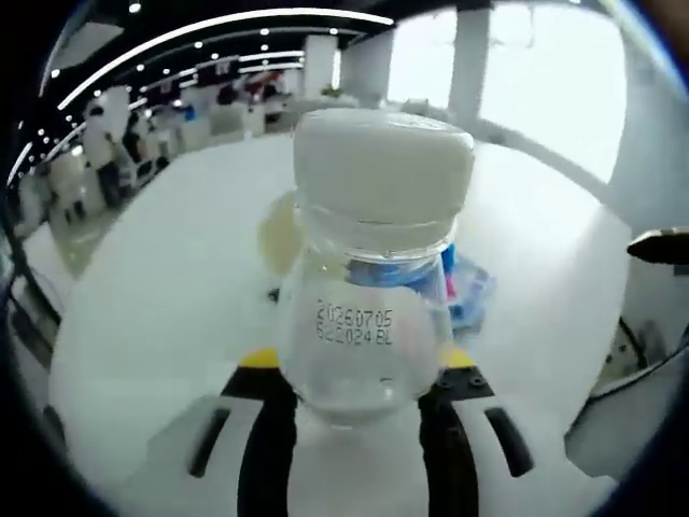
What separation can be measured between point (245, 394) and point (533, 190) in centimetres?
89.1

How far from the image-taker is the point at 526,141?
164.4 cm

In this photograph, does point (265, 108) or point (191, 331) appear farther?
point (265, 108)

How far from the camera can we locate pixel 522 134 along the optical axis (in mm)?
1676

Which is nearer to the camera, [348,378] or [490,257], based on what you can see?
[348,378]

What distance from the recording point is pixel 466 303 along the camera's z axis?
0.201 meters

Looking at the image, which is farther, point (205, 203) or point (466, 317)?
point (205, 203)

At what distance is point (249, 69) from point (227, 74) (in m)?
2.692

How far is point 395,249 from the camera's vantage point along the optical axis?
61 millimetres

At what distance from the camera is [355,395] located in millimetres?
69

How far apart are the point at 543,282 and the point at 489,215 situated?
184 mm

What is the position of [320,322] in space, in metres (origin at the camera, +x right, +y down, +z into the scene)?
(-0.010, 0.022, 0.068)

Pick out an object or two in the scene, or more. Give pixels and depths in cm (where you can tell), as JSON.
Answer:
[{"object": "white cap", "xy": [383, 162]}, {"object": "clear plastic bottle", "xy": [361, 323]}, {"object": "cup", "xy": [278, 232], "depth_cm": 15.2}]

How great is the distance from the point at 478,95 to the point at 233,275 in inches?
121.81

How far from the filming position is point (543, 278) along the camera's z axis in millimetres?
259

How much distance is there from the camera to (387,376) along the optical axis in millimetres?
68

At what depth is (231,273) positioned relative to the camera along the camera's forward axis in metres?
0.242

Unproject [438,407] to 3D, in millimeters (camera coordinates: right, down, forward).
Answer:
(29, 53, 61)
